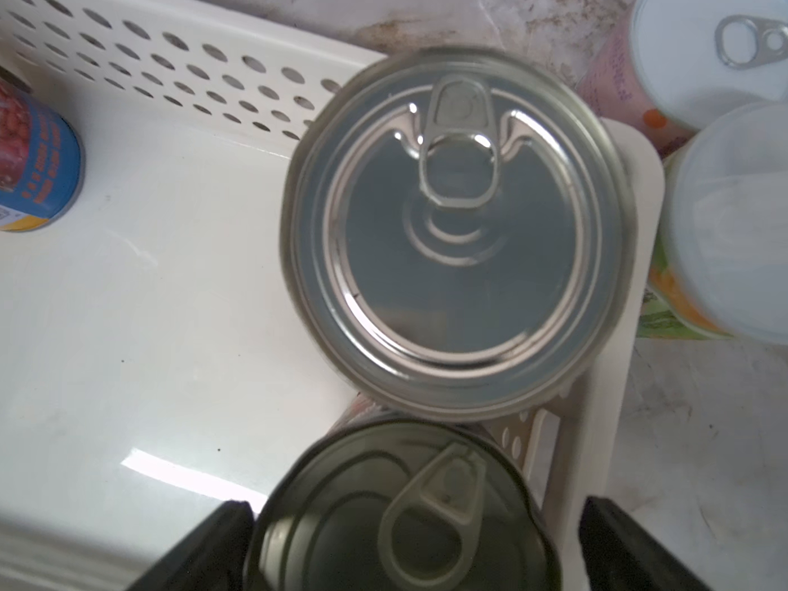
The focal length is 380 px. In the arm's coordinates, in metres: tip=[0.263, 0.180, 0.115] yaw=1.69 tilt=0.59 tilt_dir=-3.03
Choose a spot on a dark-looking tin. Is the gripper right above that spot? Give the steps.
Dark-looking tin: at (401, 540)
Where the gripper would land: (422, 519)
Error right in the picture ≈ -0.005 m
Error up in the picture ≈ -0.001 m
Picture right, in the arm's axes = (cos(yaw), sin(yaw)) = (cos(1.69), sin(1.69)) = (-0.119, 0.993)
Picture up, in the arm's axes = (-sin(yaw), cos(yaw)) = (-0.993, -0.119)
Move = error right × picture right + error up × picture up = -0.005 × (-0.119, 0.993) + (-0.001) × (-0.993, -0.119) = (0.002, -0.005) m
New position = tip + move = (0.263, 0.180) + (0.002, -0.005) = (0.265, 0.175) m
Length of the move = √(0.002² + (-0.005)²) = 0.005 m
Lined up (within 0.02 m)? 0.005 < 0.02, so yes
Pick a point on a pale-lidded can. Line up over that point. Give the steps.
Pale-lidded can: at (776, 218)
Where the gripper would land: (422, 519)
Error right in the picture ≈ 0.113 m
Error up in the picture ≈ 0.079 m
Picture right, in the arm's axes = (cos(yaw), sin(yaw)) = (cos(1.69), sin(1.69)) = (-0.119, 0.993)
Picture up, in the arm's axes = (-sin(yaw), cos(yaw)) = (-0.993, -0.119)
Move = error right × picture right + error up × picture up = 0.113 × (-0.119, 0.993) + 0.079 × (-0.993, -0.119) = (-0.092, 0.103) m
New position = tip + move = (0.263, 0.180) + (-0.092, 0.103) = (0.171, 0.283) m
Length of the move = √((-0.092)² + 0.103²) = 0.138 m
Lined up already (within 0.02 m)? 0.138 ≥ 0.02, so no
